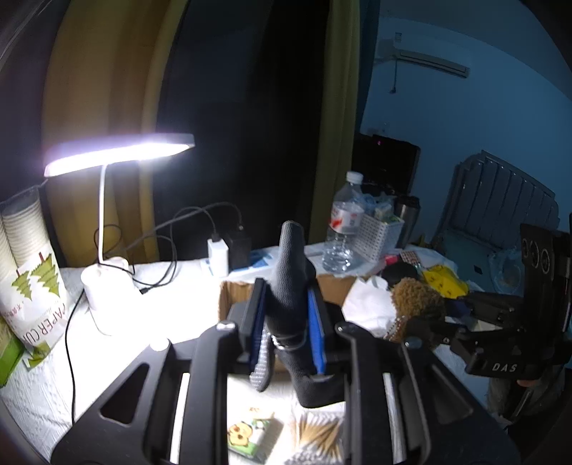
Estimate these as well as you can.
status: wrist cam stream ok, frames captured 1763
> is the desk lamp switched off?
No, it's lit.
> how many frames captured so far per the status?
The status says 1763 frames have been captured.
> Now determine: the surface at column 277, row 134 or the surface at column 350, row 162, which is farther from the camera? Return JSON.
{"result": "surface at column 350, row 162"}
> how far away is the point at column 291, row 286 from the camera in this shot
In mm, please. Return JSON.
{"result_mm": 108}
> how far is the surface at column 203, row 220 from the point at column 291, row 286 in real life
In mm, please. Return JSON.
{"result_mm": 774}
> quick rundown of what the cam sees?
A dim room with a cluttered white table under a lit desk lamp, holding a water bottle, a cardboard box, cables and a bag with tree prints, with black gripper parts in the foreground and another black robotic device at the right.
